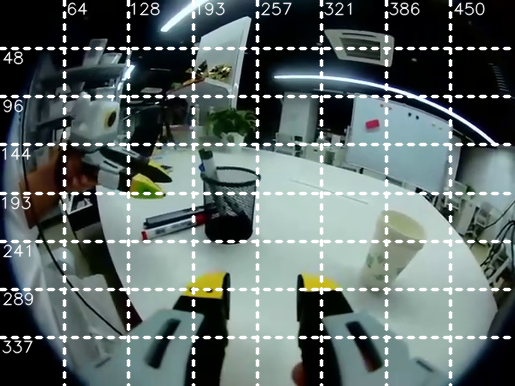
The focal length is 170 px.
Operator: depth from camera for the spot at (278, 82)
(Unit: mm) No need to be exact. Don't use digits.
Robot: four thousand nine hundred sixty-one millimetres
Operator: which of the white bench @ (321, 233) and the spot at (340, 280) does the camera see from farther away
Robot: the white bench @ (321, 233)
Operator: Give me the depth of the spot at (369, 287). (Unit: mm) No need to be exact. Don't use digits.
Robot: one hundred sixty-eight millimetres
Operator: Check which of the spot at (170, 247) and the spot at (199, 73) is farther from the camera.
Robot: the spot at (199, 73)
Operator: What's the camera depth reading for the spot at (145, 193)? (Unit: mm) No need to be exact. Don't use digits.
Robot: one hundred seventy-five millimetres
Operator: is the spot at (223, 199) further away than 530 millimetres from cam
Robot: no
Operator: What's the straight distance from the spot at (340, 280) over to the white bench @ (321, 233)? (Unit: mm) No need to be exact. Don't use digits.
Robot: one hundred eighteen millimetres
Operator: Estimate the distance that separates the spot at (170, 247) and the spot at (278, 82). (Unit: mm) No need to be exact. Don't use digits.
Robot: six thousand one hundred sixty-nine millimetres
